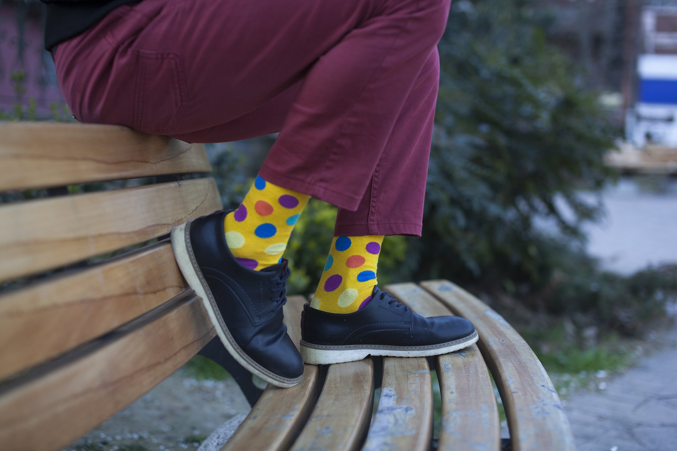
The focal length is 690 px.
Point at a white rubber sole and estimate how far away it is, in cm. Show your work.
Location: (365, 351)
Opposite edges: (302, 356), (476, 340)
Size in the image = sqrt((476 - 302)^2 + (356 - 340)^2) = 175 px
Physical size: about 29.6 cm
Distance = focal length * physical size / size in the image = 690 * 29.6 / 175 = 116.7 cm
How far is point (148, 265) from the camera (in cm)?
96.9
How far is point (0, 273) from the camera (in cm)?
78.5
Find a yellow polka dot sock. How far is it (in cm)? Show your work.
Location: (263, 224)
Opposite edges: (240, 263), (284, 188)
Size in the image = sqrt((284 - 240)^2 + (263 - 188)^2) = 87 px
Physical size: about 13.0 cm
Distance = focal length * physical size / size in the image = 690 * 13.0 / 87 = 103.1 cm
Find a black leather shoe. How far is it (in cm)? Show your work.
Location: (380, 332)
Opposite edges: (302, 335), (476, 331)
Size in the image = sqrt((476 - 302)^2 + (335 - 331)^2) = 174 px
Physical size: about 29.6 cm
Distance = focal length * physical size / size in the image = 690 * 29.6 / 174 = 117.4 cm
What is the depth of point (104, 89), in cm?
99.9
